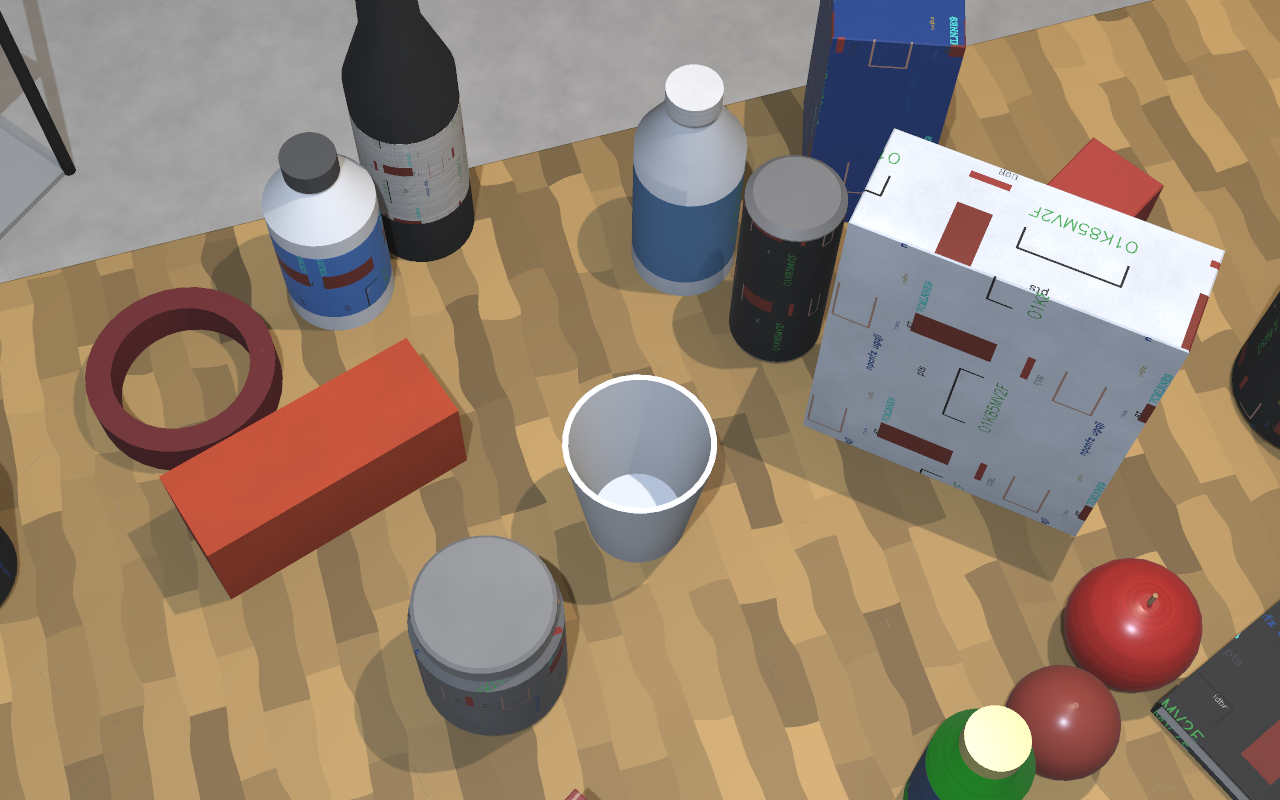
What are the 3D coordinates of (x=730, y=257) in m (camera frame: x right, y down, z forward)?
(0.052, -0.083, 0.974)

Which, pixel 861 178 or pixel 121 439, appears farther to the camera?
pixel 861 178

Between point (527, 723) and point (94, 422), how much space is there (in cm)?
30.3

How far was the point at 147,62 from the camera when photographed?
2.184 metres

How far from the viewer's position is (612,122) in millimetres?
2151

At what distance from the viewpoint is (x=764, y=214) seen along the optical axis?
848mm

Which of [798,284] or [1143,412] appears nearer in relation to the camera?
[1143,412]

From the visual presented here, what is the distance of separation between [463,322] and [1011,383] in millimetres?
325

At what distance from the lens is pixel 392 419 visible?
34.42 inches

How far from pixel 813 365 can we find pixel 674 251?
10.4 cm

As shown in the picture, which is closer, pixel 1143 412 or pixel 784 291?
pixel 1143 412

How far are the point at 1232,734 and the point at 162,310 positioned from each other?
24.23 inches

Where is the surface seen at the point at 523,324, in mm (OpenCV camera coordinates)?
(-67, -44, 971)

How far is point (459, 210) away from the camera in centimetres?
96.5

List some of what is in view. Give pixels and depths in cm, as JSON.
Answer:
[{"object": "bottle", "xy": [687, 185], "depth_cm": 88.5}, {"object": "cup", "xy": [638, 463], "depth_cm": 91.5}]

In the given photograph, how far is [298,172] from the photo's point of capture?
0.864m

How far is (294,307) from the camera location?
3.192ft

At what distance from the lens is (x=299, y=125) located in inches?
84.27
